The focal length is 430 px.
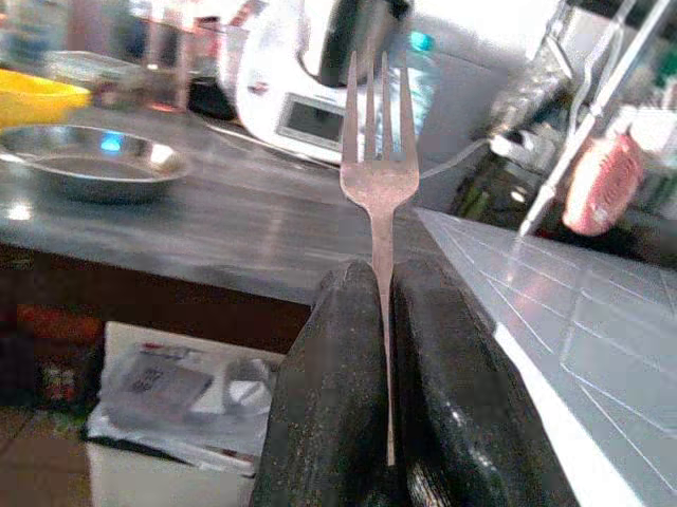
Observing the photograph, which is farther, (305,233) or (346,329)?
(305,233)

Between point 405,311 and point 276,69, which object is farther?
point 276,69

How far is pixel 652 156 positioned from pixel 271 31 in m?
0.718

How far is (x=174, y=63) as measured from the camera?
2.517 feet

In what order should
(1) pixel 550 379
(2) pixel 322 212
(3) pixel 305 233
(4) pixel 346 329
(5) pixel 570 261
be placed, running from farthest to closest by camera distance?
(5) pixel 570 261 > (2) pixel 322 212 > (3) pixel 305 233 > (1) pixel 550 379 > (4) pixel 346 329

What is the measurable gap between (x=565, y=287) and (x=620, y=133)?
27.8 centimetres

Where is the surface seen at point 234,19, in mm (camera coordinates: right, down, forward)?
(-214, -459, 859)

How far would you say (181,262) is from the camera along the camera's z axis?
32.5cm

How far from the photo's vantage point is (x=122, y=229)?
34.0 cm

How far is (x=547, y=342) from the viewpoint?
363 millimetres

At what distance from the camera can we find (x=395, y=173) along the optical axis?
0.412ft

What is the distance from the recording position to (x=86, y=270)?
32.2 cm

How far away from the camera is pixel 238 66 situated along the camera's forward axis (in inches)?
33.61

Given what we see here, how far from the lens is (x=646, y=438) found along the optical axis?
27.4cm

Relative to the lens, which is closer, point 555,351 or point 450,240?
point 555,351

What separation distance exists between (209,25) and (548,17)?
2.192ft

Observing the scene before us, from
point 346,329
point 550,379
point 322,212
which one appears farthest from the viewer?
point 322,212

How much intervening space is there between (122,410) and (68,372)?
32.2cm

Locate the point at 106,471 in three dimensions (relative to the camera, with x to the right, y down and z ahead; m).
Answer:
(-0.412, 0.398, 0.743)

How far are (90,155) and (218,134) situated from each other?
0.318m

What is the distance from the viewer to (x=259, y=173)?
588 millimetres

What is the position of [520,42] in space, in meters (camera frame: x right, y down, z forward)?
(0.408, -0.459, 0.960)

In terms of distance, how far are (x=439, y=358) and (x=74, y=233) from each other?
0.334 metres
